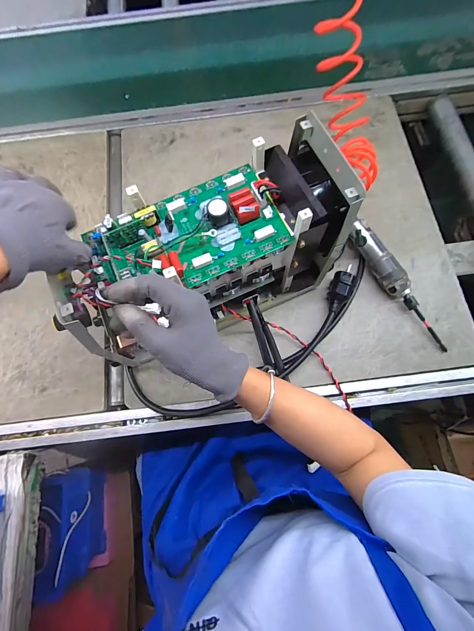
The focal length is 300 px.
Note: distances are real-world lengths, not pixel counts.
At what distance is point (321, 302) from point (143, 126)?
0.552 metres

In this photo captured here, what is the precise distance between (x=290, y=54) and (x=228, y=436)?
856 millimetres

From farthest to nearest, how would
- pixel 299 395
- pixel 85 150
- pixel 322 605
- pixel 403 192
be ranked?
pixel 85 150
pixel 403 192
pixel 299 395
pixel 322 605

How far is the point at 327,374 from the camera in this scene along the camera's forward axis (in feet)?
1.612

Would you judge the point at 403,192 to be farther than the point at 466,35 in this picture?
No

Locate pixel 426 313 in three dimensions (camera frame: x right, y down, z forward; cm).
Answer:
(32.6, -0.3, 51.7)

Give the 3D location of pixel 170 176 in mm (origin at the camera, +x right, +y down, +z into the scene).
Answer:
(-136, -286, 618)

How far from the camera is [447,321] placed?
0.511 m

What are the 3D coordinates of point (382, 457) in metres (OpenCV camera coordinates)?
(0.157, 0.154, 0.326)

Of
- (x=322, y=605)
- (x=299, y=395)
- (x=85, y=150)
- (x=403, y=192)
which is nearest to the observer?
(x=322, y=605)

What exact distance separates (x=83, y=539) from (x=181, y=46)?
1.155 metres

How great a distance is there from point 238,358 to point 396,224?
1.480 ft

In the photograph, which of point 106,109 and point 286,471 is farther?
point 106,109

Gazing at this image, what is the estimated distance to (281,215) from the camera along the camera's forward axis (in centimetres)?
37.2

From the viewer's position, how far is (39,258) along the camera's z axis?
24.8cm

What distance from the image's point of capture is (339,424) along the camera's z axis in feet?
1.060

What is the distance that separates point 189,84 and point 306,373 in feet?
2.281

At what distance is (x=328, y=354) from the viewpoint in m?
0.504

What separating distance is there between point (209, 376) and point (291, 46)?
2.689 ft

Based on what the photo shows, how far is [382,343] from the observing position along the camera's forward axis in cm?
50.8

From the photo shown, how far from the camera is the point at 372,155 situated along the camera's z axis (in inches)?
21.85

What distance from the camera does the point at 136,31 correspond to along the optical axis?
30.61 inches

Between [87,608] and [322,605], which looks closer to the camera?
[322,605]
